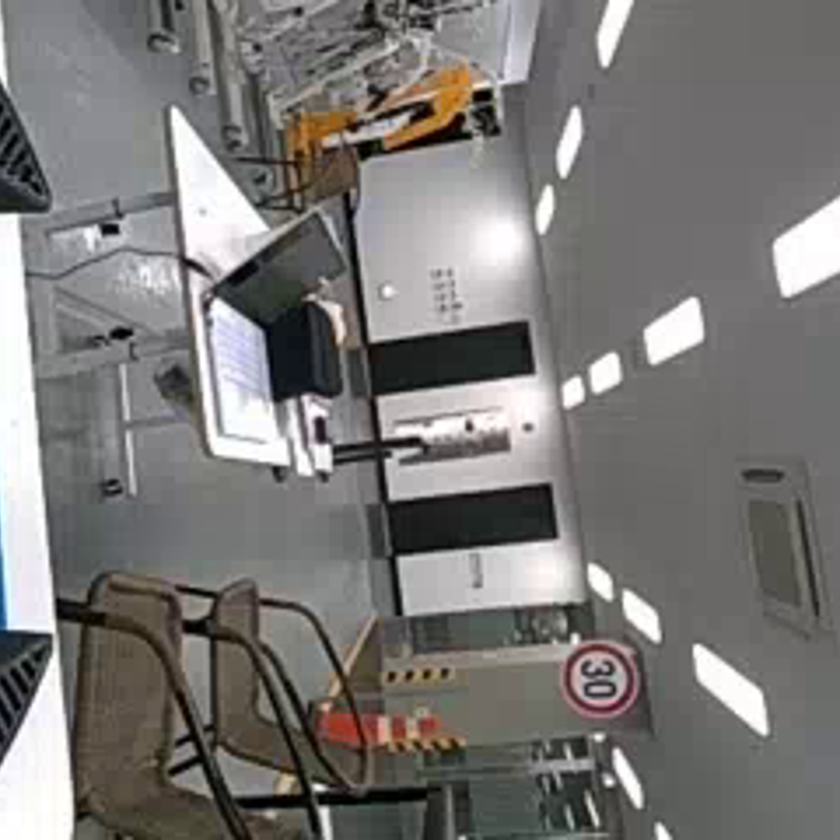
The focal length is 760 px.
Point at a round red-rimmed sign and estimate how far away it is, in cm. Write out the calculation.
Location: (600, 673)
Edge pixels: (561, 680), (638, 680)
Size in pixels = 638 - 561 = 77 px
True size ≈ 47.6 cm
Distance from the camera = focal length · true size / size in pixels = 760 · 47.6 / 77 = 469.8 cm
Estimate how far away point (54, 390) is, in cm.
219.4
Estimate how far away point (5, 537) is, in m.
0.531
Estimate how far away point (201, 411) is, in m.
1.204
